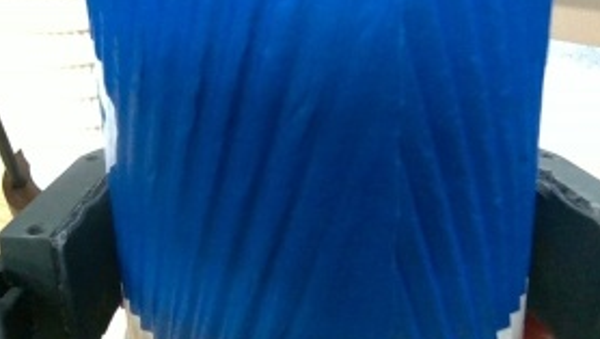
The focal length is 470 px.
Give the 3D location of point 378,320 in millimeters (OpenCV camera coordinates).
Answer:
(8, 16, 51)

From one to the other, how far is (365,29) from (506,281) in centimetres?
4.1

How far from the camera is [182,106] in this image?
0.045 meters

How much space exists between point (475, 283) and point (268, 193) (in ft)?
0.098

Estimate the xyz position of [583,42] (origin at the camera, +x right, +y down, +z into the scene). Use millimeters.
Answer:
(840, -379, 1411)

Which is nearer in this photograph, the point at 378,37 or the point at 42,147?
the point at 378,37

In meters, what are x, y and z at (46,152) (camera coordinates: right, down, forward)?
(-0.122, -0.008, 0.219)

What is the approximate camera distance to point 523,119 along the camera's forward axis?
0.183 feet

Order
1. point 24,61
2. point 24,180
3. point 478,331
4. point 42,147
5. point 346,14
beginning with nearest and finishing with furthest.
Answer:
1. point 346,14
2. point 478,331
3. point 24,61
4. point 42,147
5. point 24,180

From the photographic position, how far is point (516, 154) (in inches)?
2.26

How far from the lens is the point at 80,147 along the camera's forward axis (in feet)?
0.710

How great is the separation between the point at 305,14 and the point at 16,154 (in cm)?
25.1

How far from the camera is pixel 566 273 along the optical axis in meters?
0.074

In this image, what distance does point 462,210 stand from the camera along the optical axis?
54mm

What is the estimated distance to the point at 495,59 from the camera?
49mm

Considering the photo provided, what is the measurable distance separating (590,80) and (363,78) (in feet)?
1.528

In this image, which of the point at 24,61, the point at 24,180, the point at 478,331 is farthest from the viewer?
the point at 24,180

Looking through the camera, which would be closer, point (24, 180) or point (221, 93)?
point (221, 93)

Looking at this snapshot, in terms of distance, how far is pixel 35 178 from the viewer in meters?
0.240

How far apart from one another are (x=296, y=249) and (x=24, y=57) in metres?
0.189

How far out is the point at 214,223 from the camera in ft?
0.161

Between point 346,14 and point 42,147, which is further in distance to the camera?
point 42,147
